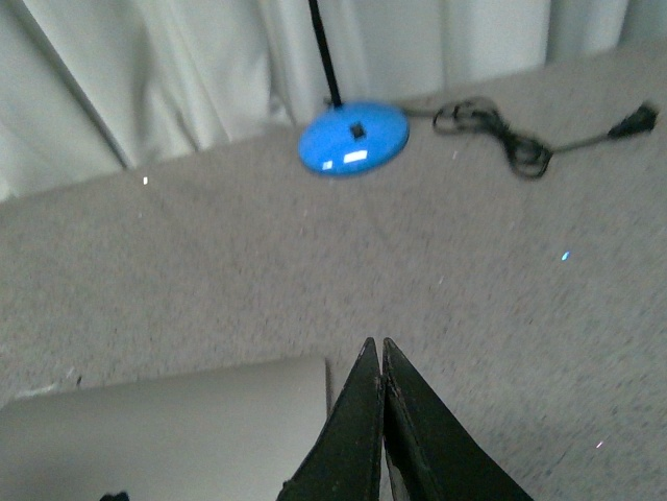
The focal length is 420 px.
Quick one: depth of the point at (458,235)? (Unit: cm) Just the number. 37.9
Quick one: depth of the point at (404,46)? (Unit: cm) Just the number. 50.7
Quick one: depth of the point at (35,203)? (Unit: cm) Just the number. 62.7
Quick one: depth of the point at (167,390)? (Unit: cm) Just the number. 34.1
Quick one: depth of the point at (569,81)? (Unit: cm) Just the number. 48.4
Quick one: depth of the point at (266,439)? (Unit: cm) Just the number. 29.1
